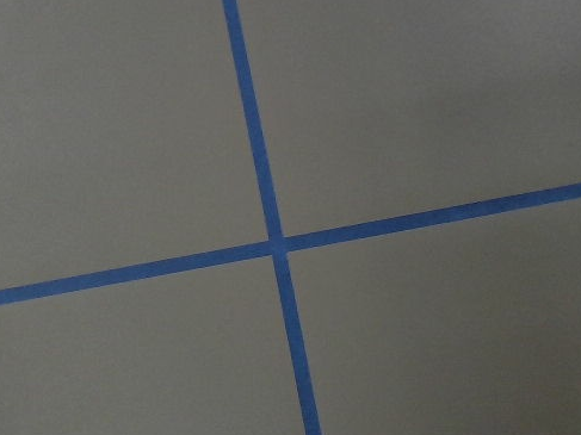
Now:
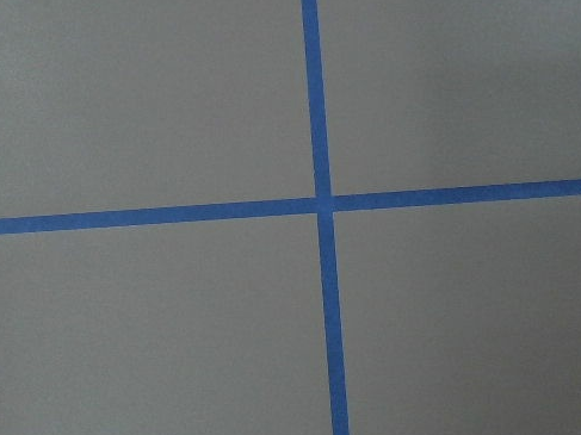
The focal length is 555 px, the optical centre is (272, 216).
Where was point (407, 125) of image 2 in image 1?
[345, 164]
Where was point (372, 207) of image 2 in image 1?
[322, 244]
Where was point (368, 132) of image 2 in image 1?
[310, 175]
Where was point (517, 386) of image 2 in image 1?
[477, 395]
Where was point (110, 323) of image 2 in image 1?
[90, 381]
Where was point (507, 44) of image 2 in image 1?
[427, 80]
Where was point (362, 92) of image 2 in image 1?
[300, 138]
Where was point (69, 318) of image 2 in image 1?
[51, 381]
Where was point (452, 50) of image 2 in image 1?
[378, 91]
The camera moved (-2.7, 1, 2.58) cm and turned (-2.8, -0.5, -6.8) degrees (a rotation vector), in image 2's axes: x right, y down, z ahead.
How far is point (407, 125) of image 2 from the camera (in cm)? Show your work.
In image 1: (345, 164)
Lens distortion: small
Without the rotation = (345, 164) rotated by (2.8, 0.5, 6.8) degrees = (358, 146)
Shift in x = 358 − 407 = -49 px
Pixels from centre = 358 − 272 = 86 px
Depth = (focal length × move right − pixels from centre × move ahead) / shift = (555 × (-2.7) − 86 × 2.58) / (-49) = (-1498.5 − 221.88) / (-49) = -1720.38 / (-49) = 35.1 cm
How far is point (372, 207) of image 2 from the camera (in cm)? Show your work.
In image 1: (322, 244)
Lens distortion: small
Without the rotation = (322, 244) rotated by (2.8, 0.5, 6.8) degrees = (325, 223)
Shift in x = 325 − 372 = -47 px
Pixels from centre = 325 − 272 = 53 px
Depth = (focal length × move right − pixels from centre × move ahead) / shift = (555 × (-2.7) − 53 × 2.58) / (-47) = (-1498.5 − 136.74) / (-47) = -1635.24 / (-47) = 34.8 cm
